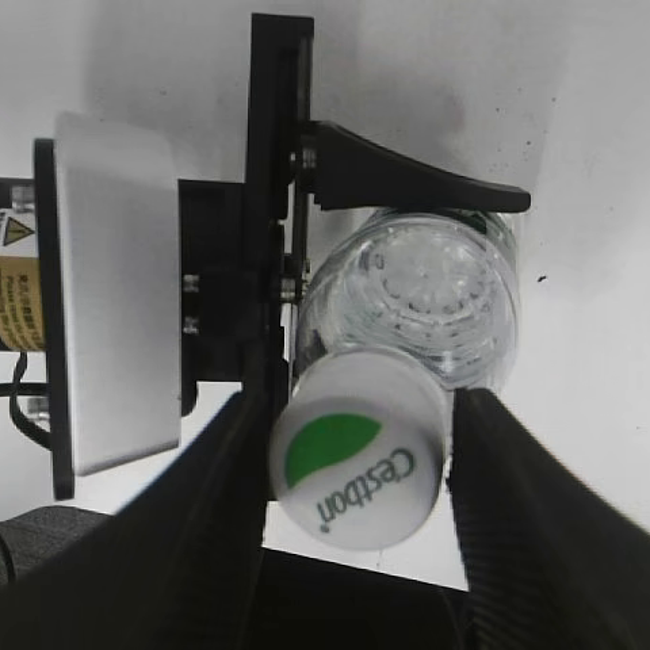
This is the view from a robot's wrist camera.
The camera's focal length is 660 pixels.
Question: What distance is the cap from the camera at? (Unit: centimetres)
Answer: 11.3

